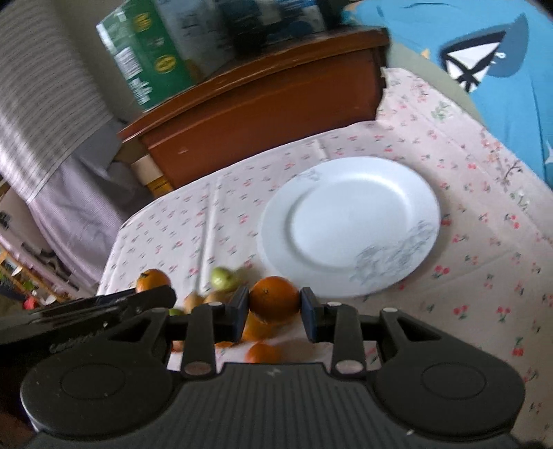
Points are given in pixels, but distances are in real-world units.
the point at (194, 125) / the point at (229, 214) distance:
0.176 m.
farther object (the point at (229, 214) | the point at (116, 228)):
The point at (116, 228).
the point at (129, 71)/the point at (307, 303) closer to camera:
The point at (307, 303).
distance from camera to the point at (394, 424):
0.036 m.
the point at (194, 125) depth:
0.404 m.
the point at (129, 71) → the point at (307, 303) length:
0.439 m.
